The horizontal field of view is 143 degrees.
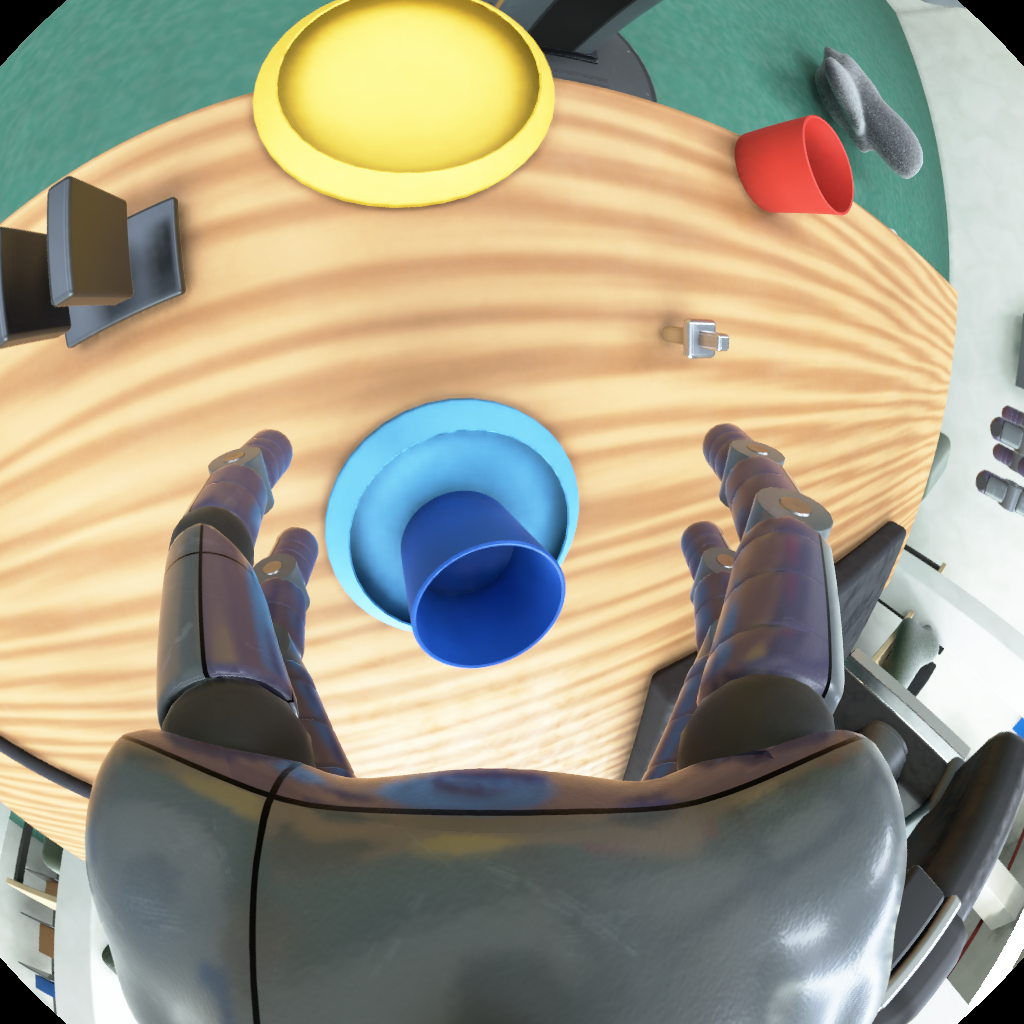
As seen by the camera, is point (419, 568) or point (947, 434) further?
point (947, 434)

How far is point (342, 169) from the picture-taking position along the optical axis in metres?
0.143

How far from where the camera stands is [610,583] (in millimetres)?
358

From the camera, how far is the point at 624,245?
0.228 metres

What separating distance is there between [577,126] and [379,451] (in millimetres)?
248

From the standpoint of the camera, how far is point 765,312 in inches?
11.47

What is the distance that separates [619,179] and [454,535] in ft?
0.838

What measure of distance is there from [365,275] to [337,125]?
0.319ft

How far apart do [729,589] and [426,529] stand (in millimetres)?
181

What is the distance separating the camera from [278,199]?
149mm

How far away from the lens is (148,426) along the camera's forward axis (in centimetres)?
17.1

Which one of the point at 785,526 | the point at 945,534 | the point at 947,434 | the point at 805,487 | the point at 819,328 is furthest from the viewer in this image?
the point at 945,534

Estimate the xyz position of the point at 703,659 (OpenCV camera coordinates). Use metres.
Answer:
(0.054, 0.042, 0.102)

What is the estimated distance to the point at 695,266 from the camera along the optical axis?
25.1 cm

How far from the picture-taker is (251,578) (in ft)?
0.222

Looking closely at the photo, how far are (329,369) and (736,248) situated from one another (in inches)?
12.73

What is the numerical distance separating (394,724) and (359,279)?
367 mm

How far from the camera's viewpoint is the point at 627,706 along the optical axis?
482 millimetres

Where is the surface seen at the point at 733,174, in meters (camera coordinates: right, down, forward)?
(0.184, -0.280, 0.221)

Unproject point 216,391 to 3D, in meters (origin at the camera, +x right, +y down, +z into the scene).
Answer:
(-0.167, -0.068, 0.182)

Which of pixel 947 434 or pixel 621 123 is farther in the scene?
pixel 947 434

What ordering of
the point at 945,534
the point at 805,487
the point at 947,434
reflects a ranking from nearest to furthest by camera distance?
the point at 805,487, the point at 947,434, the point at 945,534
